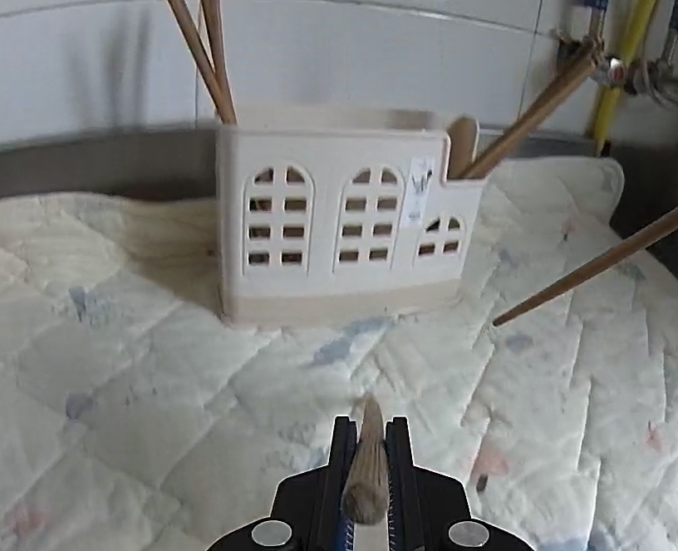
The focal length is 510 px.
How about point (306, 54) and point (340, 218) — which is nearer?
point (340, 218)

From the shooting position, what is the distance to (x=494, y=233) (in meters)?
0.520

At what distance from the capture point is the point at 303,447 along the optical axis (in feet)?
0.881

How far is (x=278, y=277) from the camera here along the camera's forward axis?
348 millimetres

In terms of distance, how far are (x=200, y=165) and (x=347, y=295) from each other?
164 millimetres

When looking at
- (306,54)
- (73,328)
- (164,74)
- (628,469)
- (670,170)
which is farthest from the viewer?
(670,170)

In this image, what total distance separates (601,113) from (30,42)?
59.3cm

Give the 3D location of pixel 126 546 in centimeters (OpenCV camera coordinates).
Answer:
(-10.2, 12.5, 20.1)

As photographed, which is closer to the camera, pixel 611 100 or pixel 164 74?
pixel 164 74

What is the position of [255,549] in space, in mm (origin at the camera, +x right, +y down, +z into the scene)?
(-14, 43, 73)

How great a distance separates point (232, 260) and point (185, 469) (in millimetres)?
144

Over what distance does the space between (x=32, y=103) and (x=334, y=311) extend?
30.1 centimetres

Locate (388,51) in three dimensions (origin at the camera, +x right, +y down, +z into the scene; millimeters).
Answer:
(42, -203, 432)

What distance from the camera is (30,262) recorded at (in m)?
0.366

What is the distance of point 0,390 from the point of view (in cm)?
27.2

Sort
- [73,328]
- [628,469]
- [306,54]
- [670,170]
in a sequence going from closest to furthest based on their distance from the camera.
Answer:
[628,469] → [73,328] → [306,54] → [670,170]

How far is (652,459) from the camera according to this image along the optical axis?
0.267 m

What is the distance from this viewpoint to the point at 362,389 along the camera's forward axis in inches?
12.37

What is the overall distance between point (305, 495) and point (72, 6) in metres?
0.397

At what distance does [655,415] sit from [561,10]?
0.414m

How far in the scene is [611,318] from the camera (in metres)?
0.409

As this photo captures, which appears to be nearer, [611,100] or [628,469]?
[628,469]

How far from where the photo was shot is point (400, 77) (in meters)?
0.450
